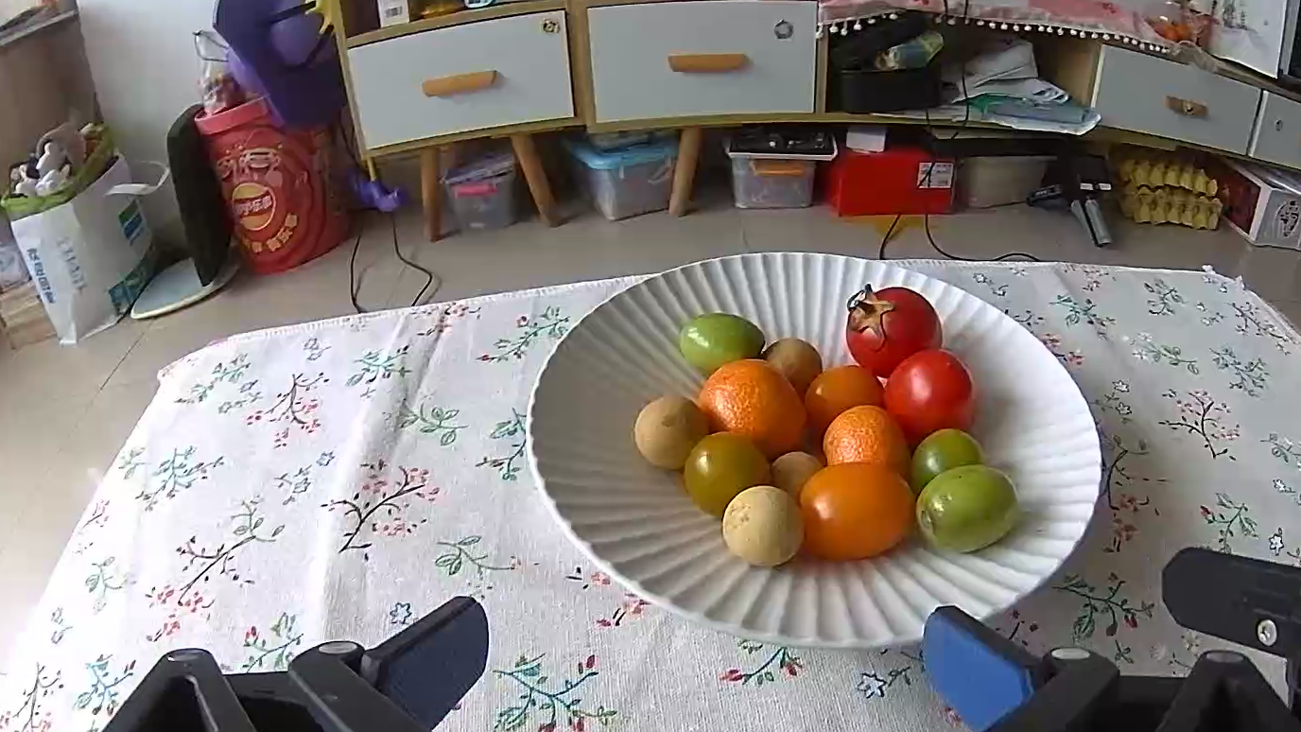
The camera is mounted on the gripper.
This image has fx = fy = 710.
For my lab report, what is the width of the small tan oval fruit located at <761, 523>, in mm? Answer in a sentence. A grasp on the small tan oval fruit located at <761, 523> requires a jaw opening of about 24 mm.
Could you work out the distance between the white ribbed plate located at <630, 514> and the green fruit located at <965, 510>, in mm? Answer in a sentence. The actual distance between the white ribbed plate located at <630, 514> and the green fruit located at <965, 510> is close to 104 mm.
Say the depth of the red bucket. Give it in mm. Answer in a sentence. The distance from the camera to the red bucket comes out to 1012 mm.
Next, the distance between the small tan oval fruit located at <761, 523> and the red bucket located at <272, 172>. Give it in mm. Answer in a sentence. Taking depth into account, the small tan oval fruit located at <761, 523> and the red bucket located at <272, 172> are 1236 mm apart.
